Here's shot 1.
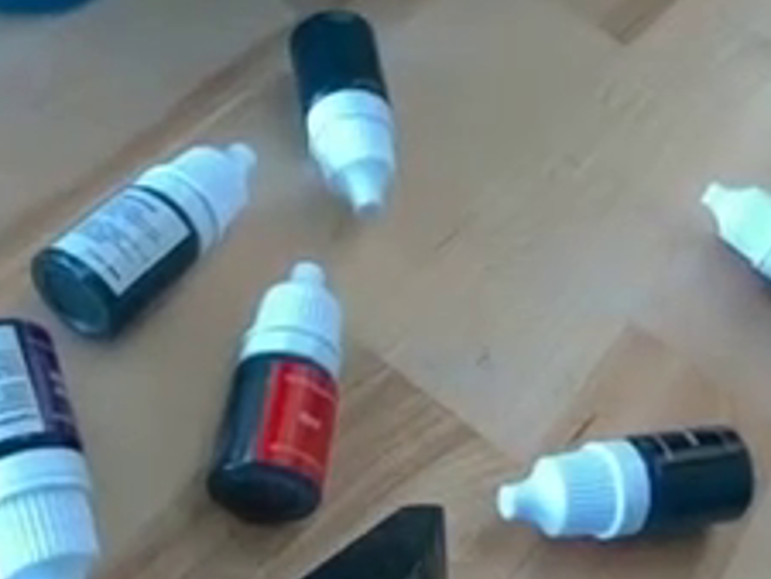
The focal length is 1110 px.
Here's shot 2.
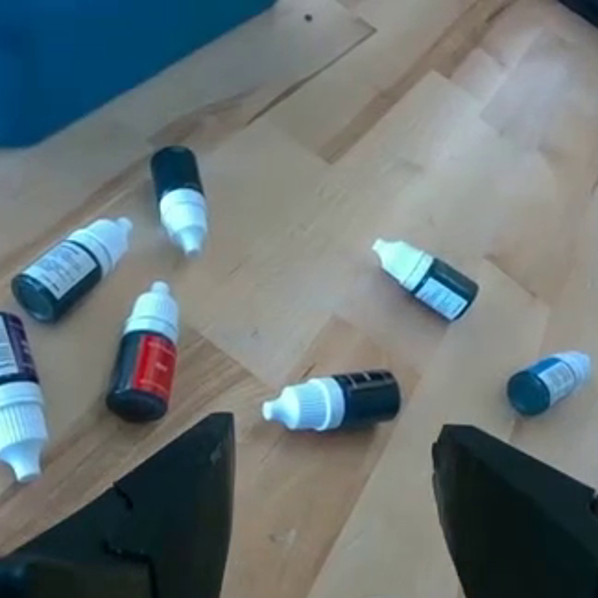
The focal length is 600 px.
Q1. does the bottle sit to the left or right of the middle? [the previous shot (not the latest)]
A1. Left.

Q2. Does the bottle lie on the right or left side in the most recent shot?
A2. Left.

